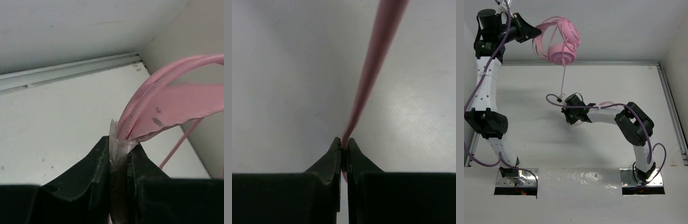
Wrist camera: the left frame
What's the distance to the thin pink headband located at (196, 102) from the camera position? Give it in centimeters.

13.6 centimeters or so.

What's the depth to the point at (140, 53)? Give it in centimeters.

Maybe 102.9 centimeters.

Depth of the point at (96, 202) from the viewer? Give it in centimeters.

Its depth is about 7.8 centimeters.

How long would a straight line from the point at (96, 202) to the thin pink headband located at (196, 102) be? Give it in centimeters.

That's roughly 8.6 centimeters.

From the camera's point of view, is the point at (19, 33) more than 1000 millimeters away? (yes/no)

no

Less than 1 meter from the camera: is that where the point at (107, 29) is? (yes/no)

yes

